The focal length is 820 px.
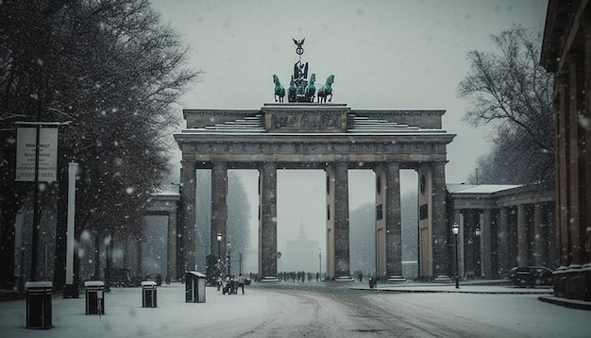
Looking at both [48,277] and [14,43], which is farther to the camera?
[48,277]

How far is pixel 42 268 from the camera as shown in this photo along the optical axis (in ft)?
262

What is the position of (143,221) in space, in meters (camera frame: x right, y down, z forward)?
(-11.44, 3.93, 61.44)

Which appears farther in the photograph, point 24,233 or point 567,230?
point 24,233

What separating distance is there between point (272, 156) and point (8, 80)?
43.8 m

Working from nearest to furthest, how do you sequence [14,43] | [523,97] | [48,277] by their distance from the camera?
[14,43], [523,97], [48,277]

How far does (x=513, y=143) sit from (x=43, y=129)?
4032 cm

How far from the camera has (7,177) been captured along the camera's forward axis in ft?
111

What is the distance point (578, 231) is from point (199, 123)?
52.7m

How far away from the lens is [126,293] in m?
44.3

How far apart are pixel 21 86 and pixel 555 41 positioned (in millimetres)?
21653

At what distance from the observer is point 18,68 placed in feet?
109

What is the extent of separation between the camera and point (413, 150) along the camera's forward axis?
253ft

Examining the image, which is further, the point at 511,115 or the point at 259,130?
the point at 259,130

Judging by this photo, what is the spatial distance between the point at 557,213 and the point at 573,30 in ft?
31.5

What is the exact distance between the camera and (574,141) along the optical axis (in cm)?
2983

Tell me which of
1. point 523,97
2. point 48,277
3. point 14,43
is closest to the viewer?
point 14,43

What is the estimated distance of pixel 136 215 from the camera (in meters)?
51.6

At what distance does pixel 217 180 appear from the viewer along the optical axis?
249 feet

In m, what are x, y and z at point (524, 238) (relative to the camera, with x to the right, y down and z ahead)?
(19.66, 5.96, 70.31)

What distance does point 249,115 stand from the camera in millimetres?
79375

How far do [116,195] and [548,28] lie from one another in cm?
2495

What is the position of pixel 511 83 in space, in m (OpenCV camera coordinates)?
(13.27, -5.26, 50.38)
